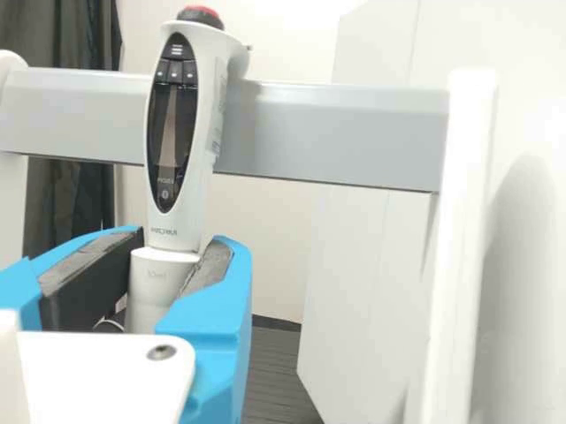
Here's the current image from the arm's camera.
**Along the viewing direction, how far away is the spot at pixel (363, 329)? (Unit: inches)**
It's roughly 13.5 inches from the lens.

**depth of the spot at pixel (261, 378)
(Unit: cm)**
It's 57.5 centimetres away.

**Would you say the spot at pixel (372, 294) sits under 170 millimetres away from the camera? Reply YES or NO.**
NO

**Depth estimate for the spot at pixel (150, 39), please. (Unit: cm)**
100.8 centimetres, roughly.

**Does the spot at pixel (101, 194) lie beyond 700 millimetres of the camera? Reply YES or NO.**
YES

